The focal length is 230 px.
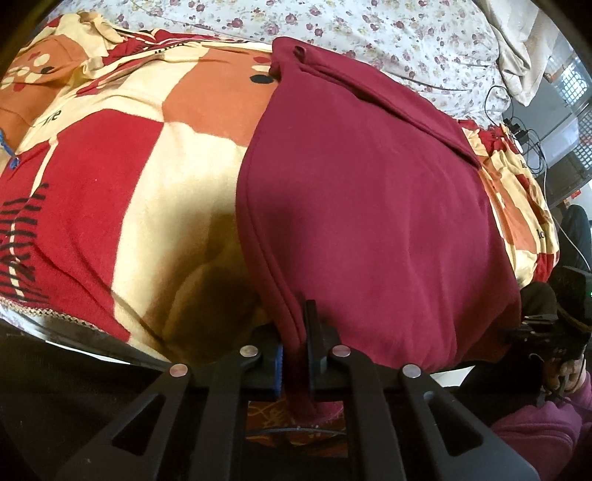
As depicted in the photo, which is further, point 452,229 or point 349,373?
point 452,229

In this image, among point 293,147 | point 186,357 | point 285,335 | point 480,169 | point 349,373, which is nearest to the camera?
point 349,373

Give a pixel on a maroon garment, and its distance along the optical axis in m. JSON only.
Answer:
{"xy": [370, 192], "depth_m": 0.160}

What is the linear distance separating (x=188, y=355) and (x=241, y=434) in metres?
0.088

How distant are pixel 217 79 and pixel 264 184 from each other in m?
0.163

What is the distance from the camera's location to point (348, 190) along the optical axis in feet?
0.503

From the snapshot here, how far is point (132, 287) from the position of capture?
10.7 centimetres

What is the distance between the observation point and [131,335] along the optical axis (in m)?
0.103

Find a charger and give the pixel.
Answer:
(518, 125)

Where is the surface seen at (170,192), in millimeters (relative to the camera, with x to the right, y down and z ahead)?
(-79, -35, 125)

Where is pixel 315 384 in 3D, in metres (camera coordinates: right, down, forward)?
(0.006, 0.045, 0.065)

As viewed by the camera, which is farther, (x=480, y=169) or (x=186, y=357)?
(x=480, y=169)

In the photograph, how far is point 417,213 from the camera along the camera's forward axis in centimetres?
17.7

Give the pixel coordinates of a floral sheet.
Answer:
[370,33]

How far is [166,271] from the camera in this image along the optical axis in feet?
0.384

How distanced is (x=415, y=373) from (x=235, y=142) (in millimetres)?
173

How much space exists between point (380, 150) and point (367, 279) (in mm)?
127

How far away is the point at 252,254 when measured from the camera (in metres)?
0.103

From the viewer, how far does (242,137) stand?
0.503 feet

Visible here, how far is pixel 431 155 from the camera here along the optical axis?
23.3cm
